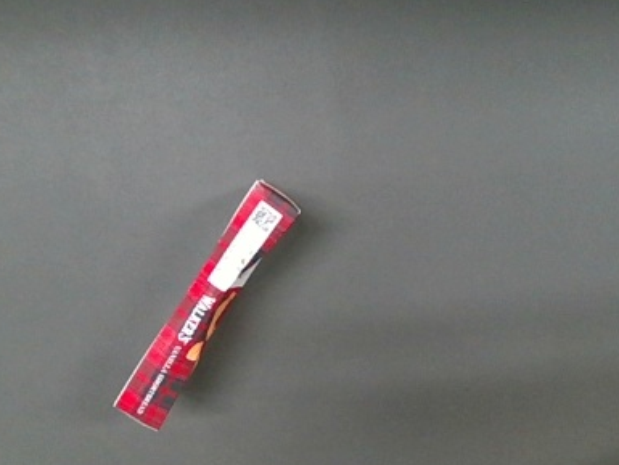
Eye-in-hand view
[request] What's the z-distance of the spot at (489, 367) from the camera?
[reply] 0.578 meters.
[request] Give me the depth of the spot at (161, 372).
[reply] It's about 0.488 meters away.
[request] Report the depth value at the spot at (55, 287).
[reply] It's about 0.549 meters away.
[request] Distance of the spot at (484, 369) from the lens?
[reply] It's roughly 0.578 meters from the lens.
